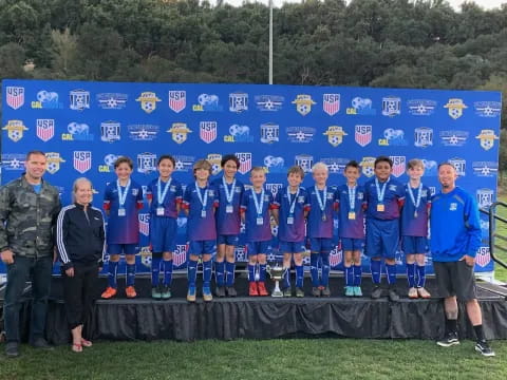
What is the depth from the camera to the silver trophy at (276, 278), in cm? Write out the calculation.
Edges: (276, 264), (276, 297)
True span across the view: about 32.8 cm
Span in pixels = 297 - 264 = 33 px
Focal length: about 470 px
Depth = focal length * true span / span in pixels = 470 * 32.8 / 33 = 467.2 cm
